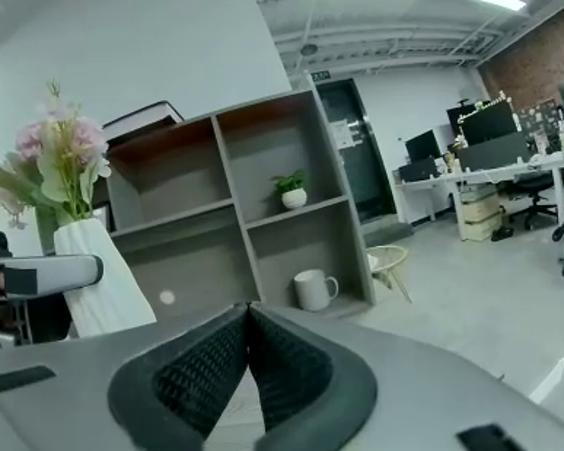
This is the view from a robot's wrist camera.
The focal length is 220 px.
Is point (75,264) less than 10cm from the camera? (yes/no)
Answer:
No.
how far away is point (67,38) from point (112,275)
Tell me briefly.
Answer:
Roughly 126.5cm in a straight line.
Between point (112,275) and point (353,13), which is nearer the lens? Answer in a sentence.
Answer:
Pretty sure it's point (112,275).
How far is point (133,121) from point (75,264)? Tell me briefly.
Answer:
~45.8cm
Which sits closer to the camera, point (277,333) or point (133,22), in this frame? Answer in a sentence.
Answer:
Point (277,333) is closest.
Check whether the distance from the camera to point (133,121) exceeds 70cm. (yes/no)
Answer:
No.
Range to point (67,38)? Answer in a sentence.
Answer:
That's 50.1cm.
